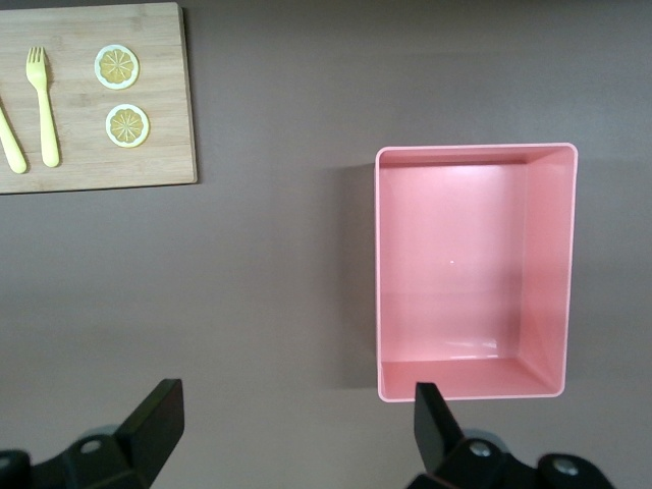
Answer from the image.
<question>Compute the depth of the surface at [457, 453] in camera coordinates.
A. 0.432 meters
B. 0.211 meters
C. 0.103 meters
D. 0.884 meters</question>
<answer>C</answer>
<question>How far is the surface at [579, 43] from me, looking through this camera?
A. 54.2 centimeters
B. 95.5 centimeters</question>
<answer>A</answer>
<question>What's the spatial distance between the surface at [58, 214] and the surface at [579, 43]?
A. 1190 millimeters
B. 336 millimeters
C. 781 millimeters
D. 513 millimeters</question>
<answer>C</answer>
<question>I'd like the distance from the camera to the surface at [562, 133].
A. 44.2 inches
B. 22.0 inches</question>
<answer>B</answer>
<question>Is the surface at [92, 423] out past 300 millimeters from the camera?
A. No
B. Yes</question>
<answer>B</answer>
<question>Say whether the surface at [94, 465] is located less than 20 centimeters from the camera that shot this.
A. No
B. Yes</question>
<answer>B</answer>
